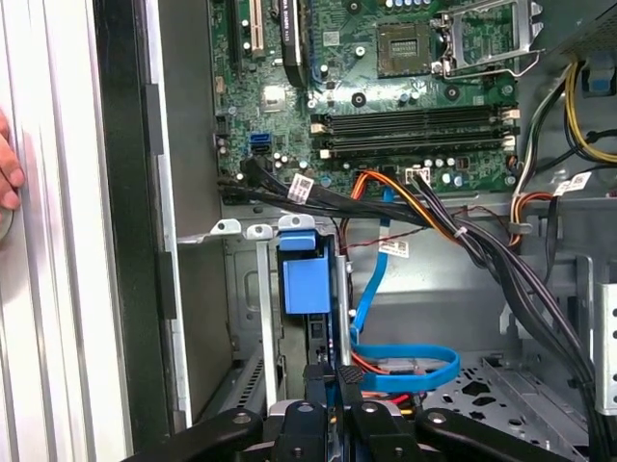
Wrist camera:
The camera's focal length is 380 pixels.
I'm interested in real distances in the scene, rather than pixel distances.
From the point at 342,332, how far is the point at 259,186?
0.129 metres

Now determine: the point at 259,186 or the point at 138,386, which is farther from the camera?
the point at 259,186

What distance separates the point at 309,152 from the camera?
0.318 metres

